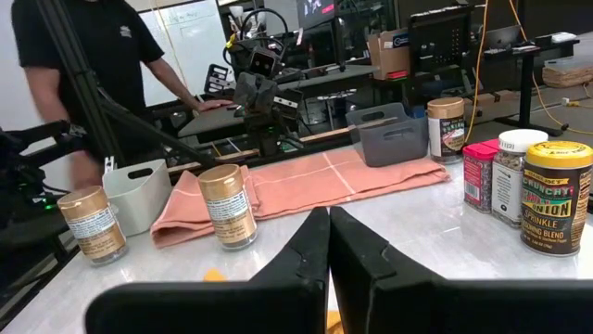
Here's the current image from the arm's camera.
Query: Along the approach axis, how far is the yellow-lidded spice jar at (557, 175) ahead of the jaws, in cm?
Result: 15.9 centimetres
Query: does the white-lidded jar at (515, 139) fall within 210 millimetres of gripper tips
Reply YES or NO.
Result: NO
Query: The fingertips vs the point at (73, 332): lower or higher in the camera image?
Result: higher
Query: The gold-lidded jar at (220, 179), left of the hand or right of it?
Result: left
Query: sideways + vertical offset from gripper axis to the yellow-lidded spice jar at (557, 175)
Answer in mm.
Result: 223 millimetres right, 47 millimetres down
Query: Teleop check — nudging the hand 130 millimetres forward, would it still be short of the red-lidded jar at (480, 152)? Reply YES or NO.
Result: YES
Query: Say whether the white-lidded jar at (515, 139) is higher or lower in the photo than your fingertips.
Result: higher
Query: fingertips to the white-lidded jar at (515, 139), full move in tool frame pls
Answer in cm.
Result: 22.5 centimetres right, 3.1 centimetres down, 22.6 centimetres forward
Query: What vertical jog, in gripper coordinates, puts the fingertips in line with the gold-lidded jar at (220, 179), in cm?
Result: 9.4 centimetres down
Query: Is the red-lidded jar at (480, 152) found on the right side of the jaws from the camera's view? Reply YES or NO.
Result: YES
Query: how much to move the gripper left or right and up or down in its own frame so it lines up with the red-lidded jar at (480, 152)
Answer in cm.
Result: 21.2 centimetres right, 5.8 centimetres down
